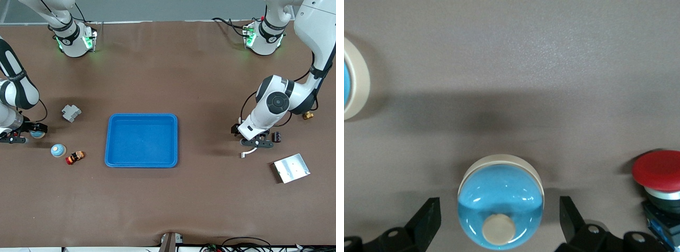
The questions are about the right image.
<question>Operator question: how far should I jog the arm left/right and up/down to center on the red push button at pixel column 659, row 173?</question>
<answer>Right 10.5 cm, up 3.3 cm.</answer>
